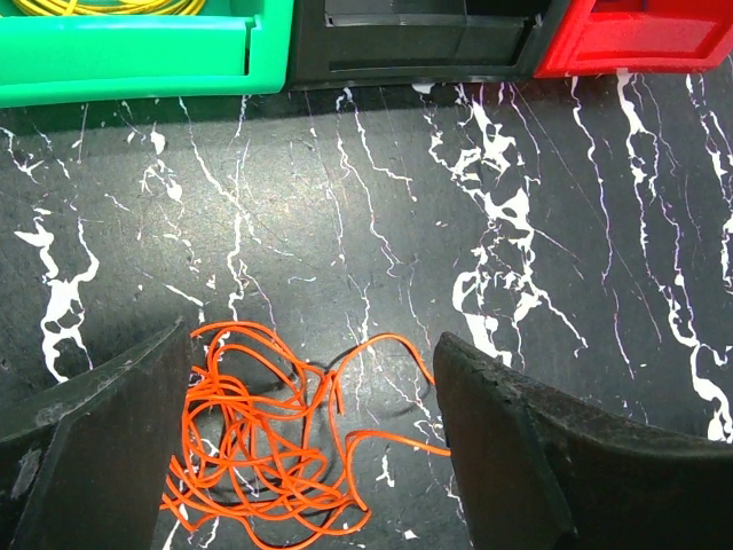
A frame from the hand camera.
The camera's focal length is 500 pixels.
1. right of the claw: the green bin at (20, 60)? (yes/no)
no
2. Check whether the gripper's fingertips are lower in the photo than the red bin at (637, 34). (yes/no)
Yes.
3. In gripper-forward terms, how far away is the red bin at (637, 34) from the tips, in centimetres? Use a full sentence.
Looking down the gripper's axis, the fingertips are behind the red bin at (637, 34) by 15.6 centimetres.
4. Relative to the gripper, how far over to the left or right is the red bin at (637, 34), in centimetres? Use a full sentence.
Lining my fingers up with the red bin at (637, 34) takes a sideways move of 15.5 centimetres right.
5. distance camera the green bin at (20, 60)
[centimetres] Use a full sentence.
From the viewpoint of this photo, the green bin at (20, 60) is 15.8 centimetres away.
